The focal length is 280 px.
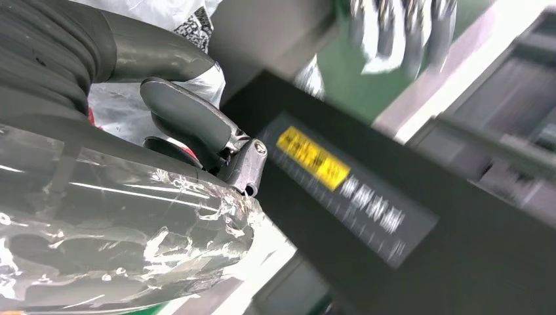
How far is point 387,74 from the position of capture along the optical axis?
2.339 feet

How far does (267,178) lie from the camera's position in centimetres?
30.9
